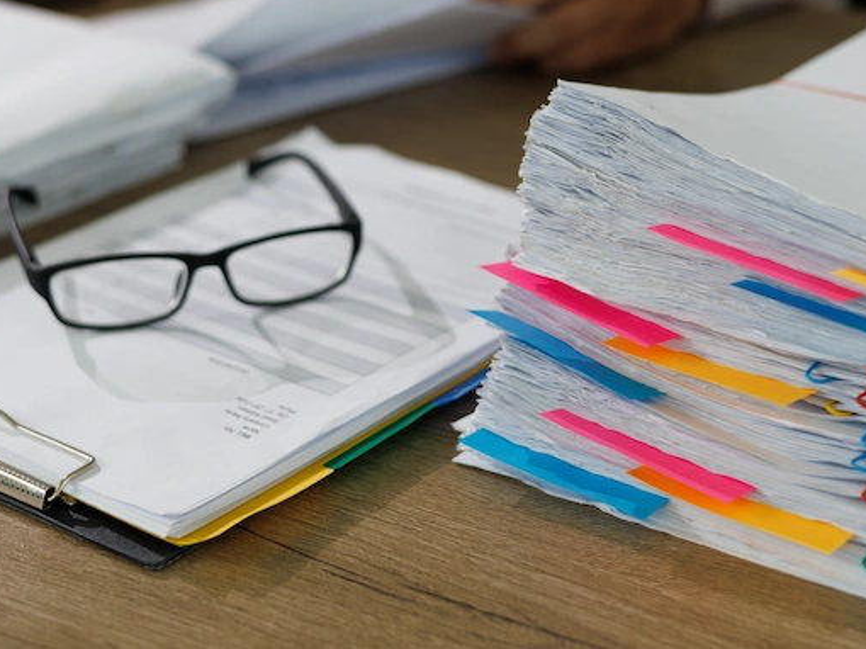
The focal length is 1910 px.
how far away is the eyeglasses from the camera in this shot
(in millimetres) Roughly is fine. Just the number. Answer: 903
I want to know how far the black clipboard near (50,515) is from the clipboard near (41,491). (in millimetres) Roughly is fine. Just the number. Answer: 11
Estimate the true distance between the eyeglasses near (174,272) and the surface at (651,457). (in millimetres) Roughly is fine. Just the number. Answer: 270
Depth of the black clipboard near (50,515) from the viewer (millimetres)? Roughly is fine. Just the number. Answer: 751
distance camera the clipboard near (41,491)
(in millimetres) Roughly is fine. Just the number. Answer: 748
Tell me how far into the scene the surface at (664,167) sits, measured from the camera. (in millimetres) Roughly is fine. Just the number. Answer: 705
